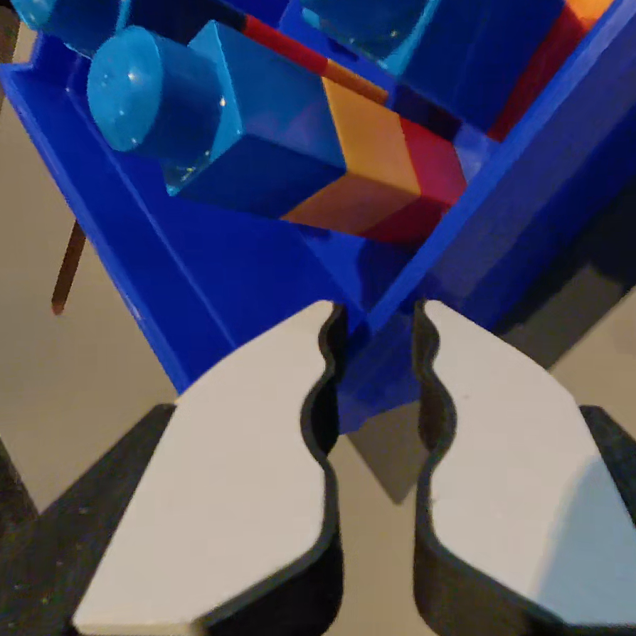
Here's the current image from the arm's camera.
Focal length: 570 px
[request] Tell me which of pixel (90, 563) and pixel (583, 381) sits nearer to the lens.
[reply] pixel (90, 563)
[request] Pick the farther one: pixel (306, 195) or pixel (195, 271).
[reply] pixel (195, 271)
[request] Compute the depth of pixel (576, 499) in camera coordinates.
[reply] 2.9 inches
